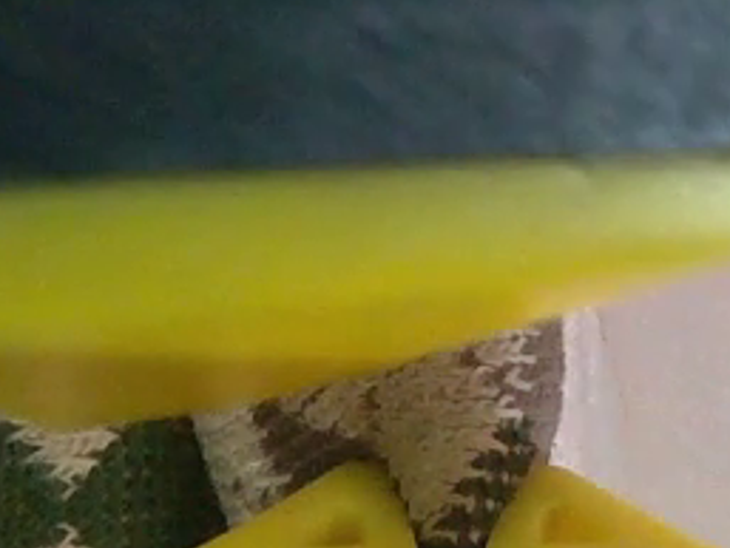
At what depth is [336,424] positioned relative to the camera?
0.093m

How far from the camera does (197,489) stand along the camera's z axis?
0.103 meters

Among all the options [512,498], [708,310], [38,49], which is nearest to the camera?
[38,49]

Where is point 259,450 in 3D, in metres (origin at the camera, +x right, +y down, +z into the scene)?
(-0.008, 0.014, 0.095)

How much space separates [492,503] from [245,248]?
0.056 metres

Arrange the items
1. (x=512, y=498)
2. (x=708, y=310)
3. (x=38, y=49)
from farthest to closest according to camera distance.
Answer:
1. (x=708, y=310)
2. (x=512, y=498)
3. (x=38, y=49)

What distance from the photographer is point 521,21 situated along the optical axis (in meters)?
0.031

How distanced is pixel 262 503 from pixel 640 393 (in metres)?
0.050

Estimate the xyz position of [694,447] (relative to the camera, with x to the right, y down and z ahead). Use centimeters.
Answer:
(3.7, 1.9, 12.6)

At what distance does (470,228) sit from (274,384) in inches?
0.50

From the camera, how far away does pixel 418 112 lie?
3.2 cm

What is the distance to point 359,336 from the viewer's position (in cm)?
3.8

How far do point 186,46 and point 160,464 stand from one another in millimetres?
79

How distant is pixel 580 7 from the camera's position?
0.032 metres

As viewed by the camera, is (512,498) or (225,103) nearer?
(225,103)

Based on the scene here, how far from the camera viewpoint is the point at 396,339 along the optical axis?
0.040 metres

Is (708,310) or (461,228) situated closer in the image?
(461,228)

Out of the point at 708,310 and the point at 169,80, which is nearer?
the point at 169,80

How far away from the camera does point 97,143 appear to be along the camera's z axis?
0.097 feet

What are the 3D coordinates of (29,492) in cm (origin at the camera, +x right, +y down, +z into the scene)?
(-2.8, 1.8, 10.0)

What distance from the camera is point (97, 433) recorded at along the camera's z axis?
102 millimetres
